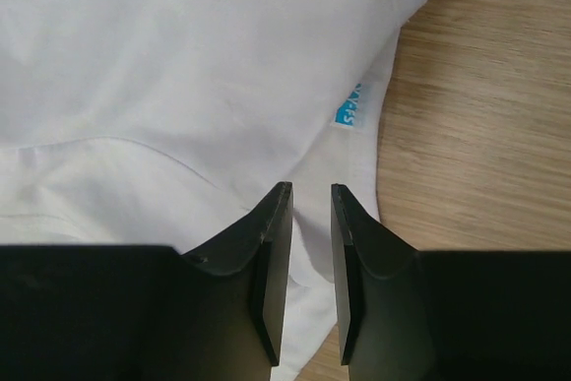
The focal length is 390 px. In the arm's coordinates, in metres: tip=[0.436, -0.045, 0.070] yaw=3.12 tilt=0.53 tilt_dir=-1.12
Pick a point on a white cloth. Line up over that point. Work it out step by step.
White cloth: pixel (182, 58)
Where the gripper would land: (339, 138)
Gap right in the image ~ -0.086 m
Gap up in the image ~ 0.036 m
Image right, in the arm's axes = (cos(yaw), sin(yaw)) = (cos(3.12), sin(3.12)) = (-1.000, 0.022)
Image up, in the arm's axes = (-sin(yaw), cos(yaw)) = (-0.022, -1.000)
Move = gap right * image right + gap up * image up = -0.086 * (-1.000, 0.022) + 0.036 * (-0.022, -1.000) = (0.085, -0.038) m
Goal = tip + move = (0.436, -0.045) + (0.085, -0.038) = (0.521, -0.083) m
Distance to move = sqrt(0.085**2 + (-0.038)**2) = 0.093 m
Lined up before the move (within 0.02 m)? 0.093 >= 0.02, so no
